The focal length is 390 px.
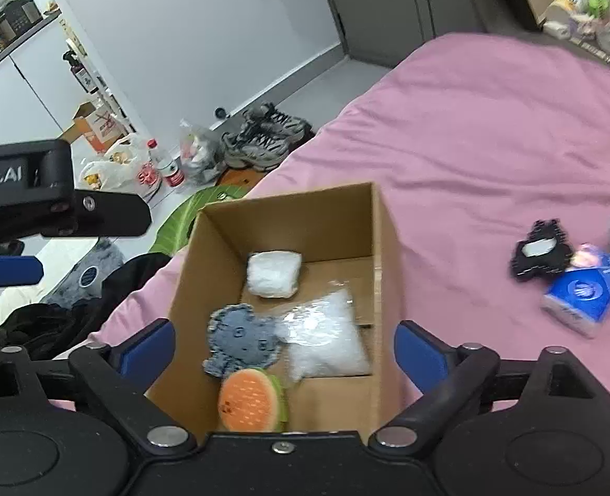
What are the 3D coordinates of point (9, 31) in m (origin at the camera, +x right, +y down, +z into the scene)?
(-1.803, -1.315, 1.597)

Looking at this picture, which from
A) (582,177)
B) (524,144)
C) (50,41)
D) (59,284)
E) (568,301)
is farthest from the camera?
(50,41)

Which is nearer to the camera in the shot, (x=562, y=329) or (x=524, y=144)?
(x=562, y=329)

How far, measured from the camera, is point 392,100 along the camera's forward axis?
0.48 meters

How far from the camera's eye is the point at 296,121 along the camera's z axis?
1231mm

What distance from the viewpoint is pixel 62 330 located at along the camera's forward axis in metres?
0.93

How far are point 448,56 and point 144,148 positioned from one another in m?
1.17

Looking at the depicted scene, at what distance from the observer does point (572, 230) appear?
290 mm

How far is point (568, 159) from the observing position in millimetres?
337

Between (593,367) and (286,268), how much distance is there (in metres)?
0.26

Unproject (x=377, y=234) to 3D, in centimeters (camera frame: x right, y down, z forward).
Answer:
(4.7, -0.9, 25.0)

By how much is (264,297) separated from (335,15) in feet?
4.92

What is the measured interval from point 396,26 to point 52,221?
4.828 ft

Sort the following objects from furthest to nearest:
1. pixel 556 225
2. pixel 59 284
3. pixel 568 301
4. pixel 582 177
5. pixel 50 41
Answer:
pixel 50 41
pixel 59 284
pixel 582 177
pixel 556 225
pixel 568 301

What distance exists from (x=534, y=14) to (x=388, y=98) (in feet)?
1.32

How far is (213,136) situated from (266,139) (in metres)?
0.19

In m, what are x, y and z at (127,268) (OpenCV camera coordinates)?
(-0.500, 0.061, 1.025)

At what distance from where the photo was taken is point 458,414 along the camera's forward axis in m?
0.07

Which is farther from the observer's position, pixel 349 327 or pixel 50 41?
pixel 50 41

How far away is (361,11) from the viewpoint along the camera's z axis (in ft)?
4.33

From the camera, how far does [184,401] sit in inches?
10.27

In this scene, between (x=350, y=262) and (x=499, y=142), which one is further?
(x=499, y=142)

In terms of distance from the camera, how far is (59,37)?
168.8 cm
